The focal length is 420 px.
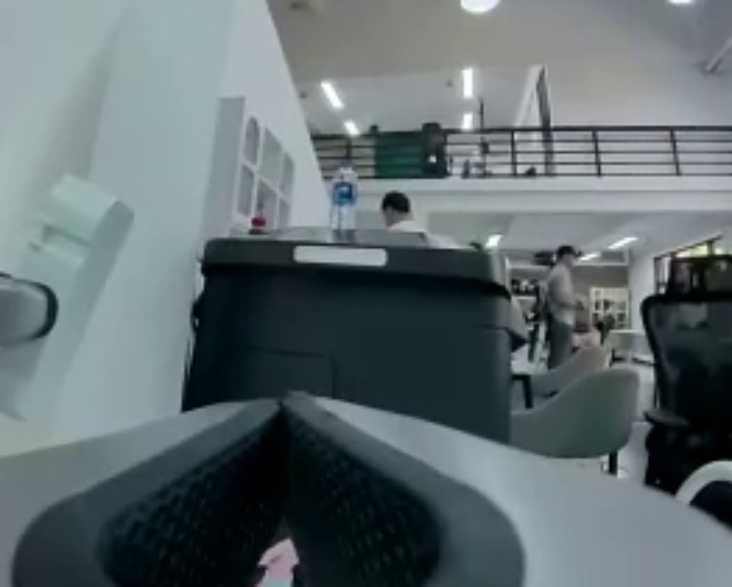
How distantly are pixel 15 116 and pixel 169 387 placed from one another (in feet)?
1.386

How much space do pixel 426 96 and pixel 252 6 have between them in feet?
14.626

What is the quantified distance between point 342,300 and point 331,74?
246.28 inches

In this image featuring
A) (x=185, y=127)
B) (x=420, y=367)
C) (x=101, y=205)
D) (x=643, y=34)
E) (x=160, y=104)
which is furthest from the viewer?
(x=643, y=34)

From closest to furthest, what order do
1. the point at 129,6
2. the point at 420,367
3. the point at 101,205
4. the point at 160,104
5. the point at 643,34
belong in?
the point at 101,205, the point at 129,6, the point at 160,104, the point at 420,367, the point at 643,34

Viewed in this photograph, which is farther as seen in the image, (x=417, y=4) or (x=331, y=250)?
(x=417, y=4)

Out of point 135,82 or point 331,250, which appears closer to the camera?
point 135,82

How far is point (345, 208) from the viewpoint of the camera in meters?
1.040

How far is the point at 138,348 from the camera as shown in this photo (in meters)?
0.484

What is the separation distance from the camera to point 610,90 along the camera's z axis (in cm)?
520.4

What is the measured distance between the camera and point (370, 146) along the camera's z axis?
5.986 m

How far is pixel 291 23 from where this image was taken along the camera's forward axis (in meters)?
5.598

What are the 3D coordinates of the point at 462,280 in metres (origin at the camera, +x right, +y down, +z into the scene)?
(0.134, -0.015, 0.598)

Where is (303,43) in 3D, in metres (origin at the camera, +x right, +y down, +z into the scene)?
(-0.884, -3.866, 5.757)

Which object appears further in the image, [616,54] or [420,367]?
[616,54]

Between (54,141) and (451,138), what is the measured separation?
20.124 feet

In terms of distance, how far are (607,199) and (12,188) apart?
607.6cm

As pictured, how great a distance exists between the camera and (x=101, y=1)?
373 millimetres

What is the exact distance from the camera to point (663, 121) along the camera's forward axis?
5.109 metres

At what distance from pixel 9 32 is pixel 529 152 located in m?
5.963

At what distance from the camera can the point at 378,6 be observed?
534.2 centimetres

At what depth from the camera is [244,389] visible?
63.5 centimetres

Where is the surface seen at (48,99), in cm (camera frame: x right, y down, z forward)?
(-37.6, -21.9, 37.7)
